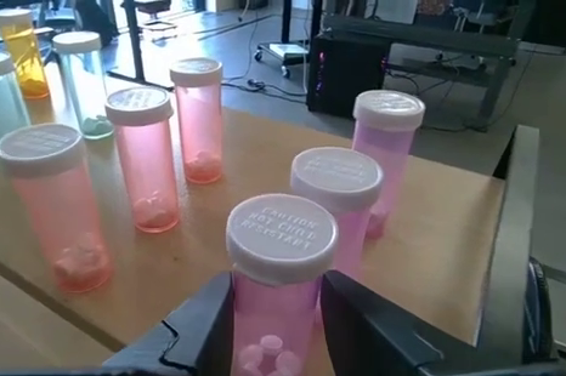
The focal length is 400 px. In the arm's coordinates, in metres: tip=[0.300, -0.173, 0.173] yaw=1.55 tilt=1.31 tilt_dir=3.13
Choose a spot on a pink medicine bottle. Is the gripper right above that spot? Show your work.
Pink medicine bottle: at (139, 109)
Spot straight below the gripper: (284, 286)
Error right in the picture ≈ -0.051 m
Error up in the picture ≈ 0.068 m
Picture right, in the arm's axes = (cos(yaw), sin(yaw)) = (cos(1.55), sin(1.55)) = (0.021, 1.000)
Picture up, in the arm's axes = (-sin(yaw), cos(yaw)) = (-1.000, 0.021)
Move = error right × picture right + error up × picture up = -0.051 × (0.021, 1.000) + 0.068 × (-1.000, 0.021) = (-0.069, -0.050) m
Goal = tip + move = (0.300, -0.173) + (-0.069, -0.050) = (0.231, -0.223) m
Length of the move = √((-0.069)² + (-0.050)²) = 0.085 m
Lined up (within 0.02 m)? 0.085 ≥ 0.02, so no
